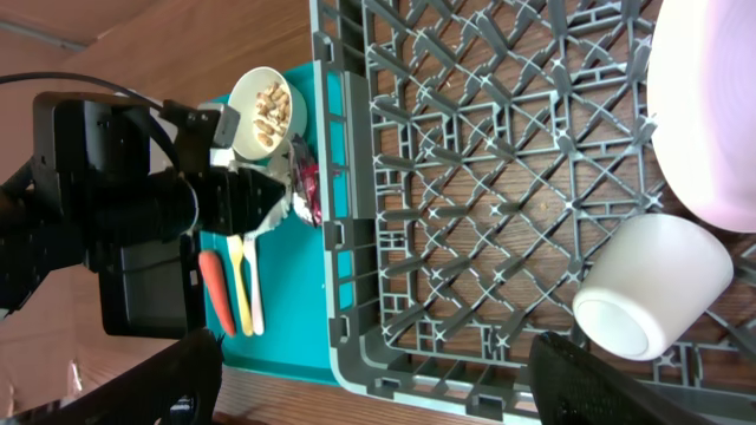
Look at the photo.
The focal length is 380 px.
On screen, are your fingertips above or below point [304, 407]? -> Above
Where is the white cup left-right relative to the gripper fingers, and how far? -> Right by 16.9 centimeters
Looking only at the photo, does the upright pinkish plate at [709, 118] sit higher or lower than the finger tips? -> Higher
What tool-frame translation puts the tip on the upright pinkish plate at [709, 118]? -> Right by 22.1 centimeters, then up by 2.2 centimeters, then forward by 18.4 centimeters
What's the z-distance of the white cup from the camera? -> 23.4 centimeters
